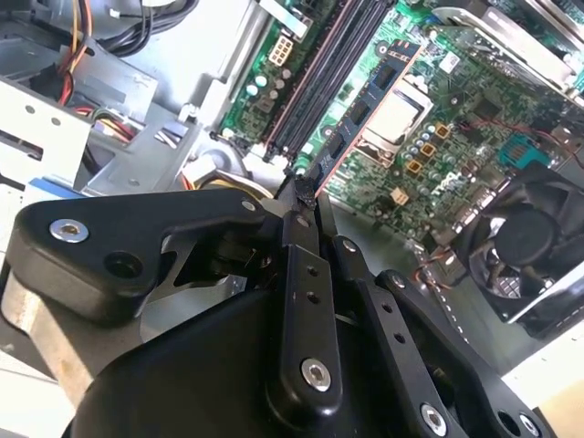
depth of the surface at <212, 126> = 30.7 cm
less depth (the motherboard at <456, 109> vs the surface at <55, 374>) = the surface at <55, 374>
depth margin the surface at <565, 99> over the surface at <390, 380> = 15.8 cm
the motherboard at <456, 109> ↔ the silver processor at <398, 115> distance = 5.1 cm
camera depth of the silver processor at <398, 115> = 29.7 cm
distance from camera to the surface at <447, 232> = 34.0 cm
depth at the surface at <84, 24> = 22.5 cm
